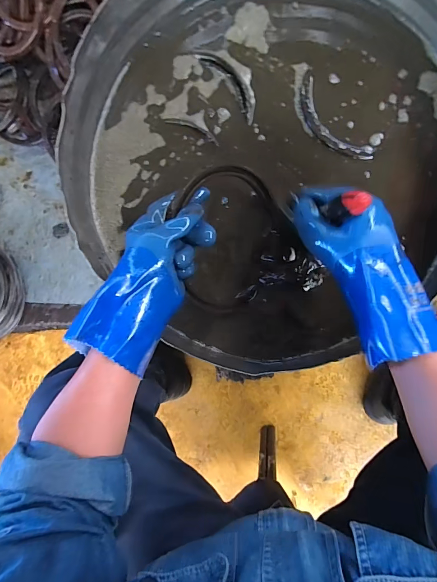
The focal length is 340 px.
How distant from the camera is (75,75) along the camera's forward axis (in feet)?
1.57

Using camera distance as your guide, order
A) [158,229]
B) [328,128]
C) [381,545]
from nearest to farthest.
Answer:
1. [381,545]
2. [158,229]
3. [328,128]

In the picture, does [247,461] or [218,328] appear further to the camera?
[247,461]

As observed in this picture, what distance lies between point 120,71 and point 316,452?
0.83 metres

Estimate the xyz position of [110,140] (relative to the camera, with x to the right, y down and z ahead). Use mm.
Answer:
(-167, -231, 550)

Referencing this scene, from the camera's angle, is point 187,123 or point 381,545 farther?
point 187,123

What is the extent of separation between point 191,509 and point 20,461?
24.2 cm

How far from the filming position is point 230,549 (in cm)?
27.5

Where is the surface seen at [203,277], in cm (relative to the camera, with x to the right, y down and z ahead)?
(-2.1, -1.8, 51.0)

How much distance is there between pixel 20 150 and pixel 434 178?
0.94 meters

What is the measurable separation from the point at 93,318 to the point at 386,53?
0.54 metres

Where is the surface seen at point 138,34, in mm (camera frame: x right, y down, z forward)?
(-117, -377, 535)

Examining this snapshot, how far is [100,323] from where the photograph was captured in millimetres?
324

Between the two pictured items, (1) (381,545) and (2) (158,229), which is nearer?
(1) (381,545)

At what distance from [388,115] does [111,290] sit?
17.89 inches

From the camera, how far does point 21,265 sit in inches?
33.47

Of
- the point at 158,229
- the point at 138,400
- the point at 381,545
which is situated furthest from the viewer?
the point at 138,400

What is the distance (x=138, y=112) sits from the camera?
54.6 centimetres

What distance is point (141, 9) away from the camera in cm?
51.0

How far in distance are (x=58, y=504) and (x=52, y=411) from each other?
0.277 ft

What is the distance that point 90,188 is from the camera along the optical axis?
0.54 m

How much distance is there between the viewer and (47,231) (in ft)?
2.82

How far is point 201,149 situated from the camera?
52.7 cm
